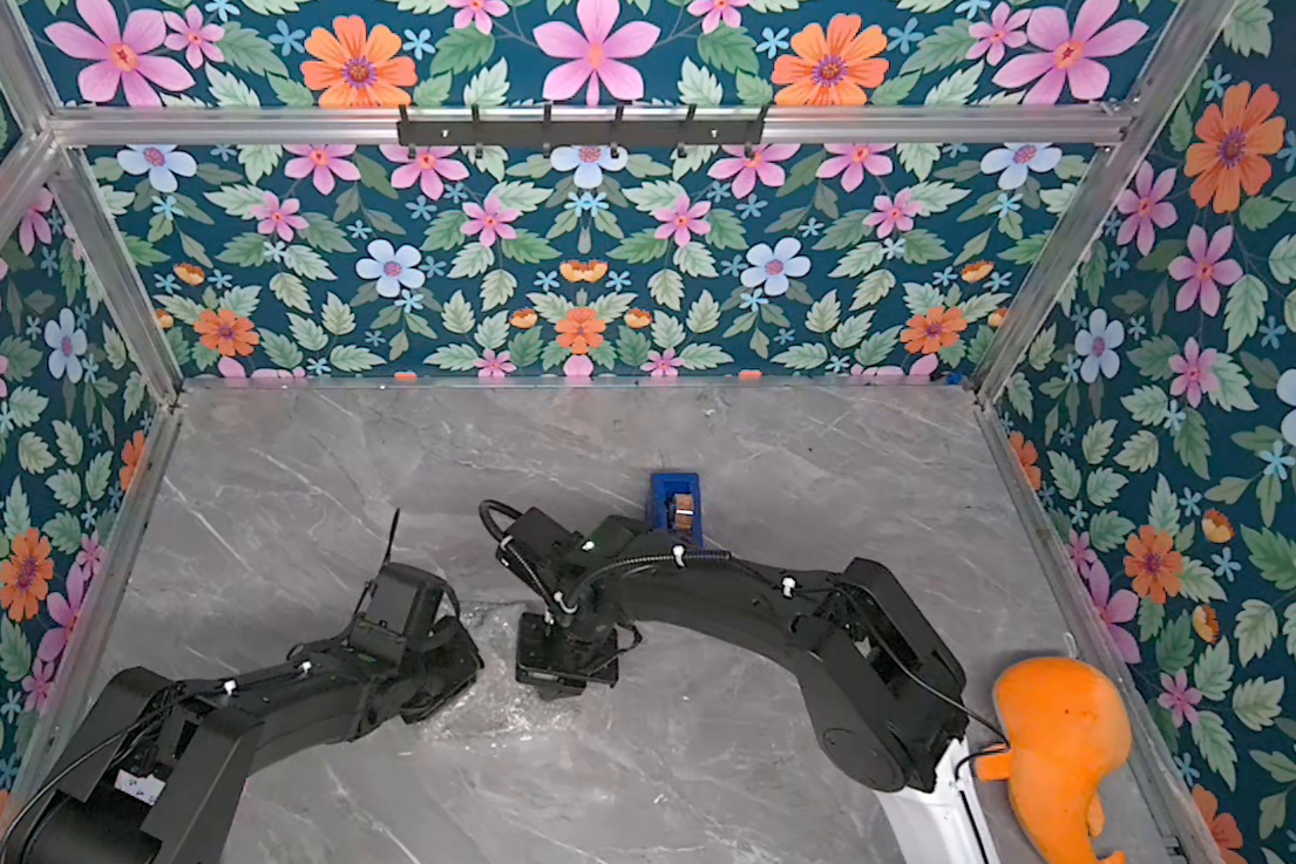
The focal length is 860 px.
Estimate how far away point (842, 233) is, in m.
1.080
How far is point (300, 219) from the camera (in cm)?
106.0
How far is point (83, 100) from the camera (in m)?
0.940
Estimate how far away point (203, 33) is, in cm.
88.2
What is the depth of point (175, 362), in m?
1.245
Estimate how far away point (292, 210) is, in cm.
105.0
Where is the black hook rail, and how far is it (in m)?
(548, 131), 0.936 m
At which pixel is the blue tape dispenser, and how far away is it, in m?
(683, 498), 1.008 m
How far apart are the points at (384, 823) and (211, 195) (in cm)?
74.5
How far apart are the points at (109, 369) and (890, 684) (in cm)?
102.2
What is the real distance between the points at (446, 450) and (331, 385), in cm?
23.1
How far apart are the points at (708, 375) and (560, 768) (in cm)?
61.8
